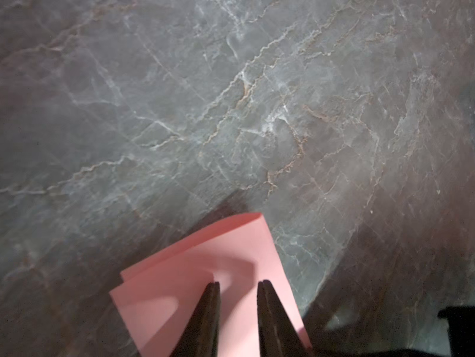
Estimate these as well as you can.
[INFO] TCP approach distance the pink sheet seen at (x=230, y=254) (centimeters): 0.6
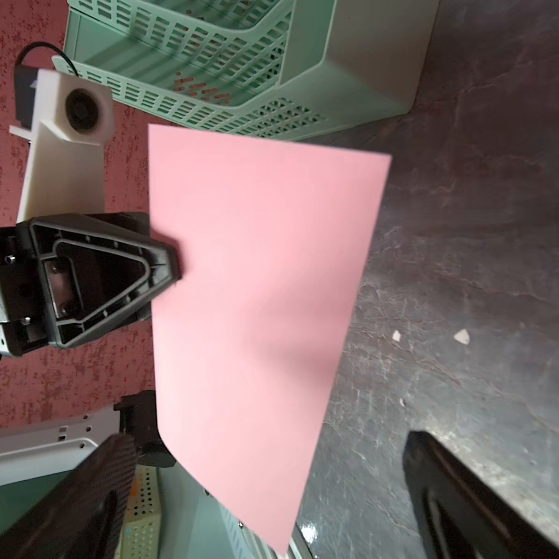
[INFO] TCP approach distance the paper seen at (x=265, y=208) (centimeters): 4.7
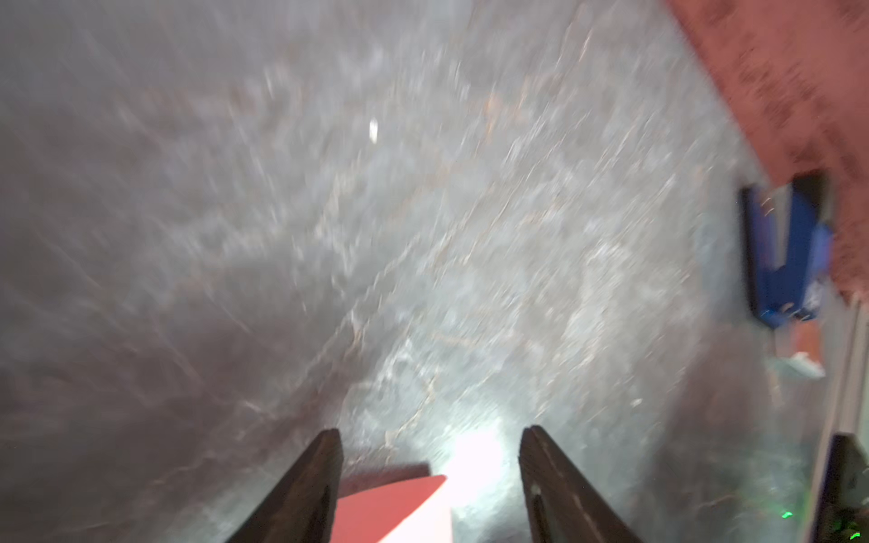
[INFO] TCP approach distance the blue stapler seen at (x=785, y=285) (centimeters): 18.6
